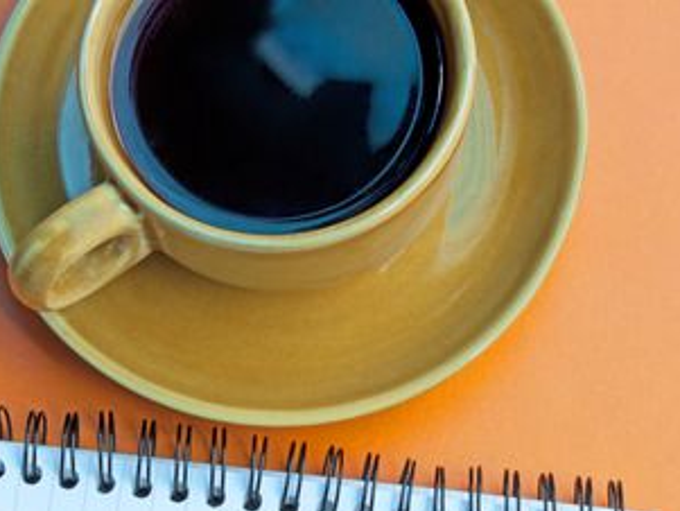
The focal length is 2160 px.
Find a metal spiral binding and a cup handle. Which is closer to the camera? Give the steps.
Metal spiral binding: pixel (218, 460), depth ≈ 50.3 cm
Cup handle: pixel (77, 249), depth ≈ 45.2 cm
Compare the depths: 45.2 < 50.3
Closer: cup handle
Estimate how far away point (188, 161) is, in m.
0.475
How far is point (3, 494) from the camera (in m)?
0.502
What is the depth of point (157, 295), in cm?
49.7
